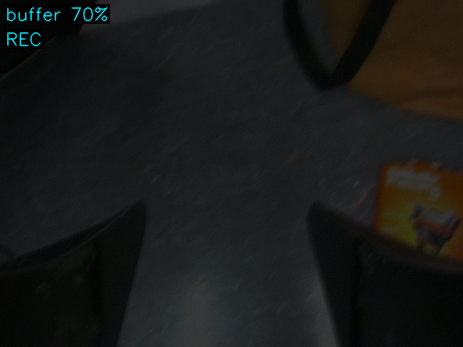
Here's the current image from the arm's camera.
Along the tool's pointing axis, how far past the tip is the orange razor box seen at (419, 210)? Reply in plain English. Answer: 4.2 in in the pointing direction.
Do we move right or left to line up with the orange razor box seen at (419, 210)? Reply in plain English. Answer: The answer is right.
